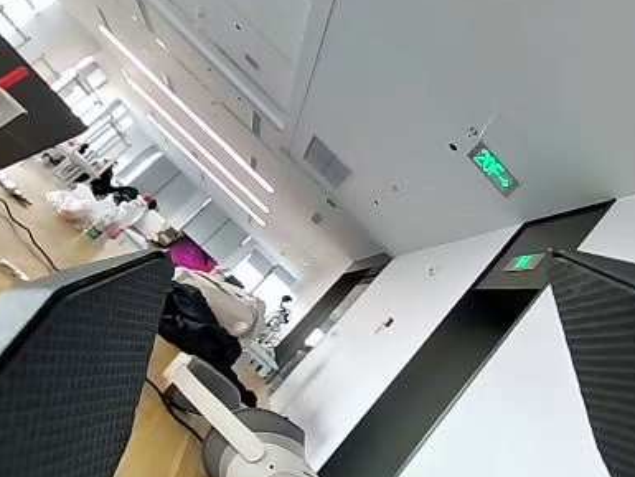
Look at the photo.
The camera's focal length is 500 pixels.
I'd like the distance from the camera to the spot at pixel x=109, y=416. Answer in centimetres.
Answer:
Approximately 8.3 centimetres.
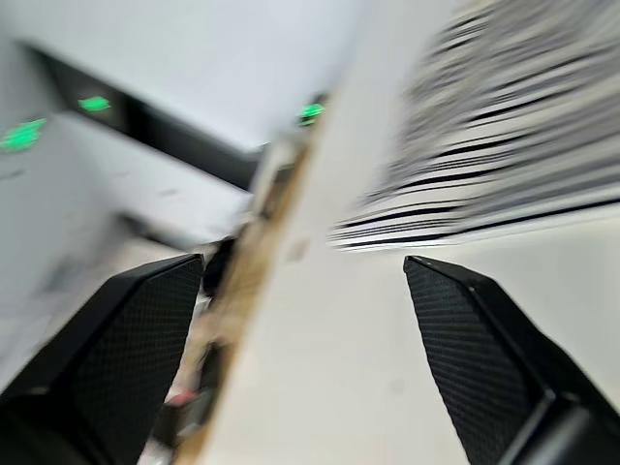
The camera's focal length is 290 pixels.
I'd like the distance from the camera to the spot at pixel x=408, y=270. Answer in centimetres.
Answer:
Approximately 9.8 centimetres.
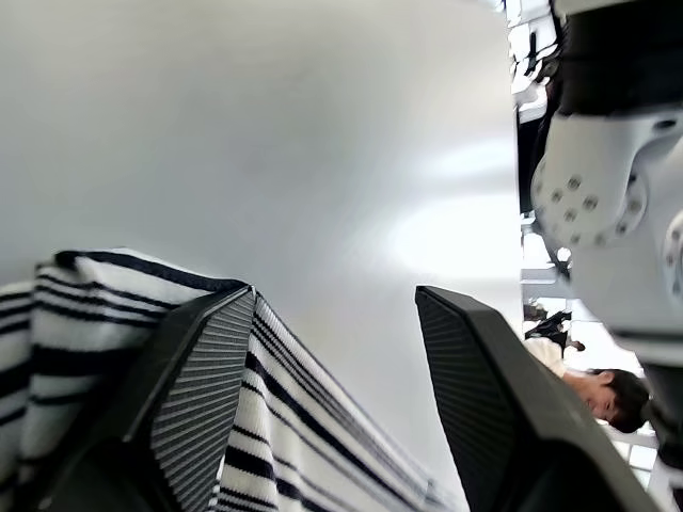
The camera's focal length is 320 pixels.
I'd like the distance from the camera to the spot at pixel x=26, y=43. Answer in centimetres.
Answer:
Approximately 6.8 centimetres.
